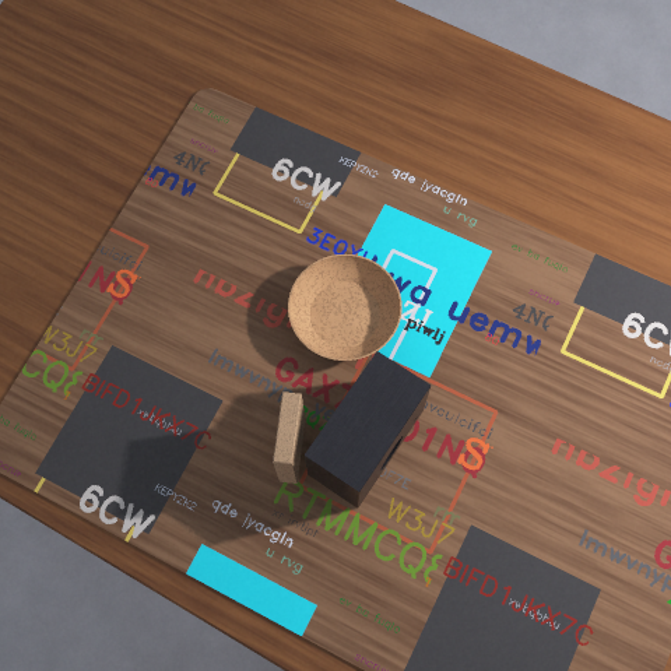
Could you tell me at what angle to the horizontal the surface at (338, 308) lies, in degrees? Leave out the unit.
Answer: 0
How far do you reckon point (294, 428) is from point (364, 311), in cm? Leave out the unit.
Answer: 15.3
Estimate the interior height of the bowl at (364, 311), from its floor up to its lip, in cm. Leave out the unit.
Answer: 1.9
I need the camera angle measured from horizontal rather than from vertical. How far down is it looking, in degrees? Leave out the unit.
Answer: 71
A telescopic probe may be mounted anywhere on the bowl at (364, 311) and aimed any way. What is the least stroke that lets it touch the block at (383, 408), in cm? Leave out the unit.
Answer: 1.4
